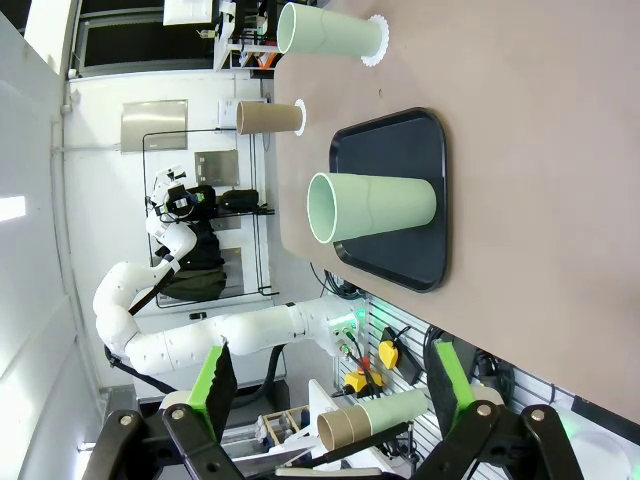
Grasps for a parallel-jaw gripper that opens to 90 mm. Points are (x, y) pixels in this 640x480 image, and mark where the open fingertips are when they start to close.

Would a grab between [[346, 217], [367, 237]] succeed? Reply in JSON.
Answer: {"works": true}

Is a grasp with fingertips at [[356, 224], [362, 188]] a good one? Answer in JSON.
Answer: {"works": false, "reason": "finger_hits_object"}

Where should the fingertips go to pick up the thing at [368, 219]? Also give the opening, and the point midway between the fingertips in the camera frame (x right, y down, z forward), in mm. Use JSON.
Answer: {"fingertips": [[352, 168], [355, 244]], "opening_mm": 90, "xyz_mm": [38, -50, 426]}

